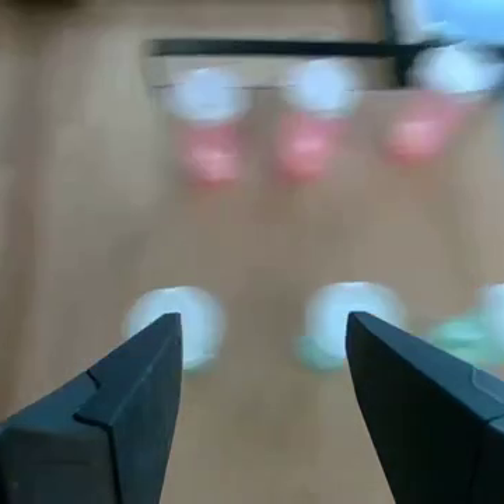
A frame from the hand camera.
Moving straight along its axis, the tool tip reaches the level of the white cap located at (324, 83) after 10.7 centimetres.
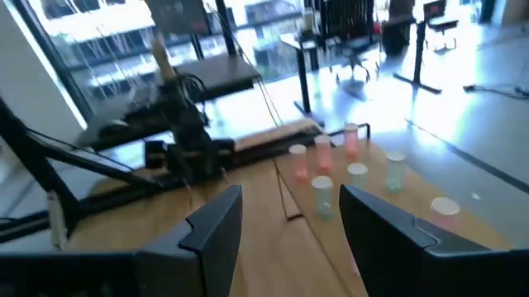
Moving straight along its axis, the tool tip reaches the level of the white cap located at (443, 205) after 15.4 centimetres.
